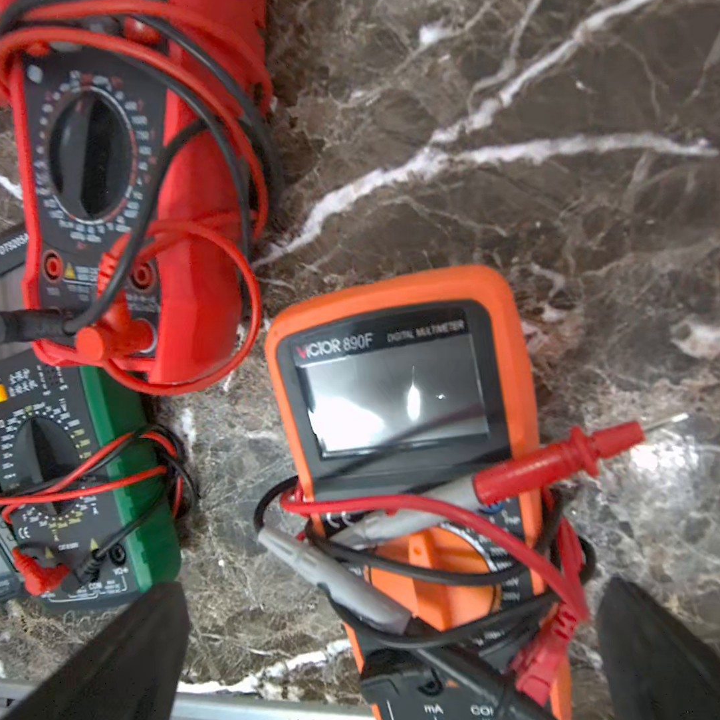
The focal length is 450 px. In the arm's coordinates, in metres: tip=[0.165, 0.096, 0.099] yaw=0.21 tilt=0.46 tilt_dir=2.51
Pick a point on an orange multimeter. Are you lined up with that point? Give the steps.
Orange multimeter: at (402, 373)
Where the gripper would land: (436, 519)
Error right in the image: about -0.013 m
Error up in the image: about 0.040 m
Image right, in the arm's axes = (cos(yaw), sin(yaw)) = (cos(0.21), sin(0.21)) = (0.978, 0.208)
Image up, in the arm's axes = (-sin(yaw), cos(yaw)) = (-0.208, 0.978)
Move = error right * image right + error up * image up = -0.013 * (0.978, 0.208) + 0.040 * (-0.208, 0.978) = (-0.021, 0.036) m
Target = tip + move = (0.165, 0.096) + (-0.021, 0.036) = (0.144, 0.132) m
Distance to move = sqrt((-0.021)^2 + 0.036^2) = 0.042 m
Lined up (within 0.02 m)? 0.042 >= 0.02, so no
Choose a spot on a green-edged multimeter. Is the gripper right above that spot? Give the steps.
Green-edged multimeter: at (52, 412)
Where the gripper would land: (436, 519)
Error right in the image: about -0.180 m
Error up in the image: about 0.011 m
Image right, in the arm's axes = (cos(yaw), sin(yaw)) = (cos(0.21), sin(0.21)) = (0.978, 0.208)
Image up, in the arm's axes = (-sin(yaw), cos(yaw)) = (-0.208, 0.978)
Move = error right * image right + error up * image up = -0.180 * (0.978, 0.208) + 0.011 * (-0.208, 0.978) = (-0.178, -0.027) m
Target = tip + move = (0.165, 0.096) + (-0.178, -0.027) = (-0.013, 0.069) m
Distance to move = sqrt((-0.178)^2 + (-0.027)^2) = 0.180 m
Lined up (within 0.02 m)? 0.180 >= 0.02, so no
